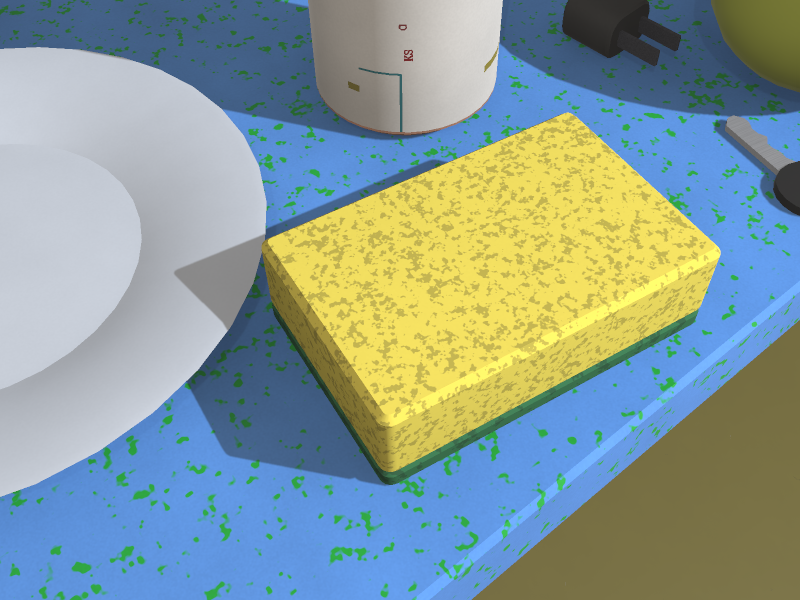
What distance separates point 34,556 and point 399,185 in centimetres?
13.7

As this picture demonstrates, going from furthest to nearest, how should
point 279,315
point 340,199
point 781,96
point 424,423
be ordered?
1. point 781,96
2. point 340,199
3. point 279,315
4. point 424,423

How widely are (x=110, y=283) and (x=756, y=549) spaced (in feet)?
3.584

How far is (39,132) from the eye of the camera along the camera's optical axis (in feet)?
1.053

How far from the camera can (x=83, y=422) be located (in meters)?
0.240

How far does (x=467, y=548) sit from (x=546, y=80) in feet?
0.613

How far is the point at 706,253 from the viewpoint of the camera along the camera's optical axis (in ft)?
0.814

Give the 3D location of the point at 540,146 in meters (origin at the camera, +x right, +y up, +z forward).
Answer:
(0.042, 0.045, 0.275)

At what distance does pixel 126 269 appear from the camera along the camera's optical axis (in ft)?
0.932

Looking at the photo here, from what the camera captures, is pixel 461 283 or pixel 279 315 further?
pixel 279 315

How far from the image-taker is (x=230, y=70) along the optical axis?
35.1cm

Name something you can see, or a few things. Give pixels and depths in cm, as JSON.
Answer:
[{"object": "sponge", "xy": [483, 290], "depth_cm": 24.1}]

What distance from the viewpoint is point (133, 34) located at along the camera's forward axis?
1.199 feet

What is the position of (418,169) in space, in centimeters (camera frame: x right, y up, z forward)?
(0.6, 4.4, 31.6)

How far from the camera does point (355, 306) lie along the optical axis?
23.8 cm

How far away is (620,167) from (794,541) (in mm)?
1069

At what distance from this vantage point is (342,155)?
1.052ft
